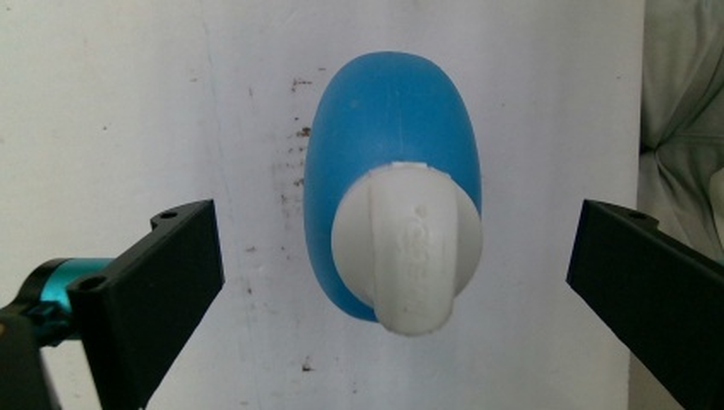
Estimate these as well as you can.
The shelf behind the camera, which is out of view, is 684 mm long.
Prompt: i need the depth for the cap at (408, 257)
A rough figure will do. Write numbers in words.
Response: Seven centimetres

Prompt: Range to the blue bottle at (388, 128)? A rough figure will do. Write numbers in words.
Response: Ten centimetres

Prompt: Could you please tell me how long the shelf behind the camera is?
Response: It is 684 mm long.

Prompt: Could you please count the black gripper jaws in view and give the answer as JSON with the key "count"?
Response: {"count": 2}

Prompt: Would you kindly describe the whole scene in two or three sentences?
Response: A blue bottle with a white top is seen from above on a pale surface with some dark marks. Black gripper jaws reach in from the left and right sides. Some wrinkled greyish fabric is visible along the right edge.

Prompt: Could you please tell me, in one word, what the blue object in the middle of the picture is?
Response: Bottle

